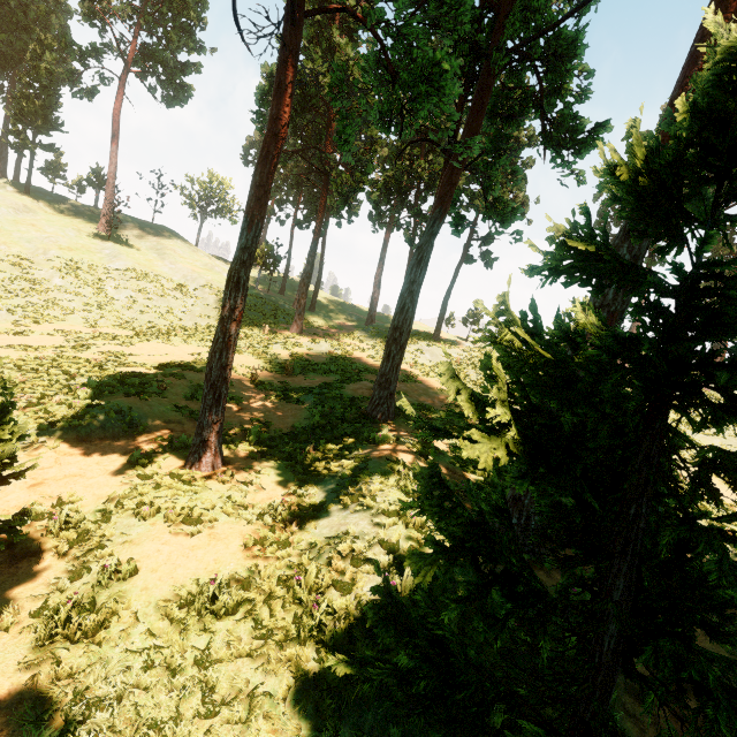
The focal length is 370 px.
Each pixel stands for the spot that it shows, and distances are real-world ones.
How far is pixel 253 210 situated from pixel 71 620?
25.6 feet

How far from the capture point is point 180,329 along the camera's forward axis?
2792 centimetres

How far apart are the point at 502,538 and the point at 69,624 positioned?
5.53 m

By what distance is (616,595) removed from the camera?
8.05 feet

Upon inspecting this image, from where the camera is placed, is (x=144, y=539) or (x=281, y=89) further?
(x=281, y=89)

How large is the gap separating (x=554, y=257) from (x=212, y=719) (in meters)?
5.85

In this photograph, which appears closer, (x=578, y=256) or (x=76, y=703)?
(x=578, y=256)

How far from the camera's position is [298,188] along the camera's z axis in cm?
4169

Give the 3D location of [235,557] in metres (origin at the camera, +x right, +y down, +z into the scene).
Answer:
(-2.24, 3.18, 6.20)

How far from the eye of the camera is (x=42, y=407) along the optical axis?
34.9 ft

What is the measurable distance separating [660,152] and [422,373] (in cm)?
2429

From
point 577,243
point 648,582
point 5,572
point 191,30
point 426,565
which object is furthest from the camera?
point 191,30

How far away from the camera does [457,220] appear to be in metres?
17.8

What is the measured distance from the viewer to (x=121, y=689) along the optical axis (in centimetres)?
415

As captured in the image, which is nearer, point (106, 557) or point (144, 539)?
point (106, 557)

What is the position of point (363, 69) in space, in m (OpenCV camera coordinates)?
(-0.10, -5.94, 7.32)

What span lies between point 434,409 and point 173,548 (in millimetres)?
14024

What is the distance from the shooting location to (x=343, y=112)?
915cm

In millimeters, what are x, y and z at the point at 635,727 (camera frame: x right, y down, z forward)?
(3448, 4639, 4766)

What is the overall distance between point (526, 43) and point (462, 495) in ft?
44.4

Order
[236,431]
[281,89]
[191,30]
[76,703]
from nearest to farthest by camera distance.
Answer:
[76,703] → [281,89] → [236,431] → [191,30]

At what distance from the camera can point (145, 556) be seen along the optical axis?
5863mm

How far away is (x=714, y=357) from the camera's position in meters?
1.65
